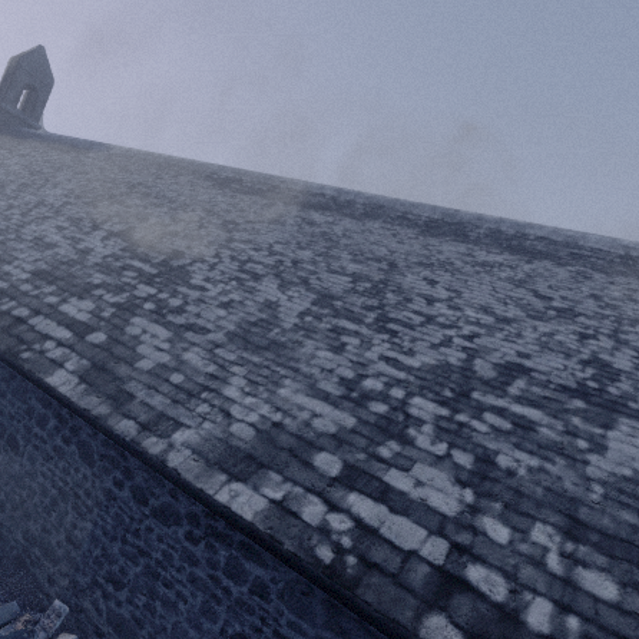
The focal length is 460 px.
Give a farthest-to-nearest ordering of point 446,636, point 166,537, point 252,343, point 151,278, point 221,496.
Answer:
point 151,278 → point 252,343 → point 166,537 → point 221,496 → point 446,636

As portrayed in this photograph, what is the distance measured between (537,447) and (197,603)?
4.22m

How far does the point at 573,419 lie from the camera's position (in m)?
5.83

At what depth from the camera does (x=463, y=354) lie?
6963mm

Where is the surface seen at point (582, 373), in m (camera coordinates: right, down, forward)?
(3.63, 0.75, 6.59)

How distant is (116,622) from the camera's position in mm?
5260

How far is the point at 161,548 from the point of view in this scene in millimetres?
5223

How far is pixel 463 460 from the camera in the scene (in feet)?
17.3

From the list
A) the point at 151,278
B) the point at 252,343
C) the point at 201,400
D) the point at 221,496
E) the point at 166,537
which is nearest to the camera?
the point at 221,496

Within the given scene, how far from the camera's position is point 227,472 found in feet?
16.8

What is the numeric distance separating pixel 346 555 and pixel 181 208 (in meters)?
10.3

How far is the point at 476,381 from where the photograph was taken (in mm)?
6433

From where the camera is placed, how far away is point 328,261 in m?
9.71

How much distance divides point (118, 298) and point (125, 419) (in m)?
3.23

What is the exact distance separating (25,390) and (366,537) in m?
5.66

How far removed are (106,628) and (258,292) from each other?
5.51 m

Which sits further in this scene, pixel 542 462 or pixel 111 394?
pixel 111 394

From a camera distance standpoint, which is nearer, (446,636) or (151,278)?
(446,636)

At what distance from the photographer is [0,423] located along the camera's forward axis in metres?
6.94

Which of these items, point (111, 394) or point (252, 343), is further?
point (252, 343)

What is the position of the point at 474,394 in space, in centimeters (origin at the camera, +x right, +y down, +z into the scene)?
(205, 100, 621)

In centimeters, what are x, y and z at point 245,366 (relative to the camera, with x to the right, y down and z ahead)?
(-111, 69, 674)

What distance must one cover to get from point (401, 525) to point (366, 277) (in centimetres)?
535
